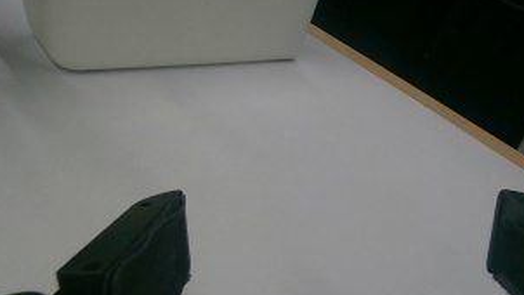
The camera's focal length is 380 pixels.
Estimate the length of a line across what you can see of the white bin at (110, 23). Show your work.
Physical span ≈ 26.3 cm
Opposite edges: (30, 23), (307, 23)
Span in the image = 307 - 30 = 277 px
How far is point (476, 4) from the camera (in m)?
1.078
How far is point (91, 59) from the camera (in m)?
0.309
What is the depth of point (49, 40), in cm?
29.2
